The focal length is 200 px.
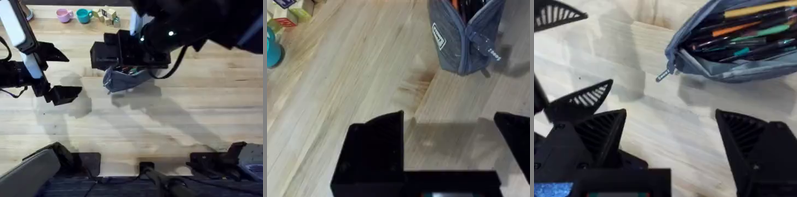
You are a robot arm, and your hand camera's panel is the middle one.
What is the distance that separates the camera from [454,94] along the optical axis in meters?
0.313

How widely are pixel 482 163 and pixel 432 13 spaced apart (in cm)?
22.6

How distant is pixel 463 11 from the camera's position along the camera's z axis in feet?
0.964

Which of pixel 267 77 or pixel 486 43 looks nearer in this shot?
pixel 486 43

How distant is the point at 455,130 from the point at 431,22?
0.166 metres

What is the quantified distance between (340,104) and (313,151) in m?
0.092

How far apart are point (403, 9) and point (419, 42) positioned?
0.235ft

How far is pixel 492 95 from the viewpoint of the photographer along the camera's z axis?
0.301 metres

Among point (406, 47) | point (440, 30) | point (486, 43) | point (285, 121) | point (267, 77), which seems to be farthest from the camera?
point (267, 77)

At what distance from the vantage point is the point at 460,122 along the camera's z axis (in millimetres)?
303

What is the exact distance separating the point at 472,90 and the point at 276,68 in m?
0.370

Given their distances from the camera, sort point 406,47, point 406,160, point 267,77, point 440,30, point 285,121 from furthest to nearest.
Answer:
1. point 267,77
2. point 285,121
3. point 406,47
4. point 406,160
5. point 440,30

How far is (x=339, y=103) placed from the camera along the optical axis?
354 millimetres

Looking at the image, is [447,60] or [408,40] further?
[408,40]

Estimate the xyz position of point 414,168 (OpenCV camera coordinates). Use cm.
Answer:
(2.4, 10.8, 30.5)

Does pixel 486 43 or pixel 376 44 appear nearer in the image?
pixel 486 43

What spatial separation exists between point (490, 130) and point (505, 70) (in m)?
0.095

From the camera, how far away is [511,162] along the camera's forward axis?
278 millimetres

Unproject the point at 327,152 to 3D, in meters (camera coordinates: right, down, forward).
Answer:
(-0.121, 0.092, 0.341)

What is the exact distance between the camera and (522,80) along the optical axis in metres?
0.296

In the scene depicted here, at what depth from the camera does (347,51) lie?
371mm

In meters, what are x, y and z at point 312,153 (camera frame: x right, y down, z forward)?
(-0.147, 0.095, 0.347)

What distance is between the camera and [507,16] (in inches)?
12.58
